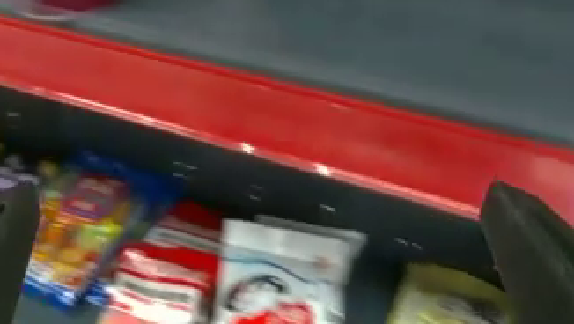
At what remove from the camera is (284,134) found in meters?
0.30

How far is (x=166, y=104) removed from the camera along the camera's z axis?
313mm

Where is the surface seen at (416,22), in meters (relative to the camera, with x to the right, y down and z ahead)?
(0.074, -0.080, 0.359)

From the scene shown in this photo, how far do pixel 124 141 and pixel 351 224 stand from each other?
33.6 cm

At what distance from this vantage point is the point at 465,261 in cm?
74.0

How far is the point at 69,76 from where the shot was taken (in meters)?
0.33

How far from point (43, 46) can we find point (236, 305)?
1.276 ft

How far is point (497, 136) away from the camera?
0.27 meters

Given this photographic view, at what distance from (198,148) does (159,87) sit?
46.4 centimetres

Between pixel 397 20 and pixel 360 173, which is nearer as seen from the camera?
pixel 360 173

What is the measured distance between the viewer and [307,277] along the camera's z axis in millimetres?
665

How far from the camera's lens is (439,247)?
741 millimetres

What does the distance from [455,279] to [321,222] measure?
0.18m

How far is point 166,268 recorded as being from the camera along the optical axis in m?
0.67

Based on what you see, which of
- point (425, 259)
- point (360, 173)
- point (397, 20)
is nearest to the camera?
point (360, 173)

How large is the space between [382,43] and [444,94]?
2.24 inches

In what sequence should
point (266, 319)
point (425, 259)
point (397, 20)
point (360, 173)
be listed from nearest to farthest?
point (360, 173), point (397, 20), point (266, 319), point (425, 259)

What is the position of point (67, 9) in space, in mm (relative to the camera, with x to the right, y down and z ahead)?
(-122, -85, 320)

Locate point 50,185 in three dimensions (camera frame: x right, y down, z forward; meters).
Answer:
(-0.329, 0.033, 0.772)

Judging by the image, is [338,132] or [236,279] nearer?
[338,132]

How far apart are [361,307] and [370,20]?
16.99 inches

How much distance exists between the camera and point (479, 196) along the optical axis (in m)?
0.28
